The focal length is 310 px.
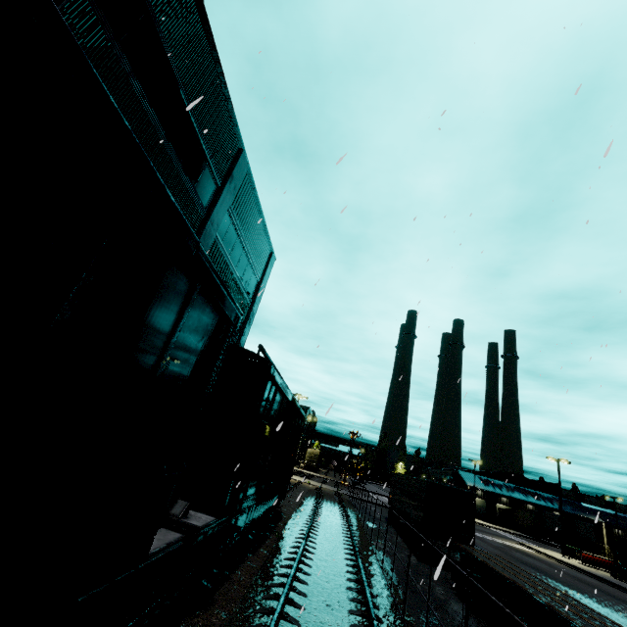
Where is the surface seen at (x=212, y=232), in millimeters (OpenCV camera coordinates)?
(-4329, -3450, 13383)

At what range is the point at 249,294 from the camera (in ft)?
65.5

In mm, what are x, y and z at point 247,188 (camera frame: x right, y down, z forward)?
(-3441, -6500, 16312)

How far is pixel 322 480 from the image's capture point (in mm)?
50875

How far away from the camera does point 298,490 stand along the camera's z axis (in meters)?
28.0

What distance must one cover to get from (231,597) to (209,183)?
1340 centimetres

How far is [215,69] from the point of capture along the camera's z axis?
11.6 meters

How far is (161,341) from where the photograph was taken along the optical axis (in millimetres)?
3332

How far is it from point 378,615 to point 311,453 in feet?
198

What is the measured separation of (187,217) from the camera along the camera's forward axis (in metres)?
11.8

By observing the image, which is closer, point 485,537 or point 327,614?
point 327,614

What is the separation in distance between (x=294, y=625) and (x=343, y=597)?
2626 mm

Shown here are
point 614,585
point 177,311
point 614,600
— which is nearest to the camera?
point 177,311

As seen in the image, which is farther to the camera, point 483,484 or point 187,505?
point 483,484

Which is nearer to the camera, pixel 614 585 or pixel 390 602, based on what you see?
pixel 390 602

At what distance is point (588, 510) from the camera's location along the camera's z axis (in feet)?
200

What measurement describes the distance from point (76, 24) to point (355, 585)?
1590 cm

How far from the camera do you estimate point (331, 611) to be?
7.39 metres

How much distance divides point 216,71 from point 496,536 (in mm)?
53952

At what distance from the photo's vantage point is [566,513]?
208 feet

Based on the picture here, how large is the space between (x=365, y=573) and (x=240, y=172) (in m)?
16.7

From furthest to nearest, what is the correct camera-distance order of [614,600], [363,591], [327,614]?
1. [614,600]
2. [363,591]
3. [327,614]

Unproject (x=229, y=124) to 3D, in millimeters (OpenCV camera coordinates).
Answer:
(-3582, -8065, 13406)
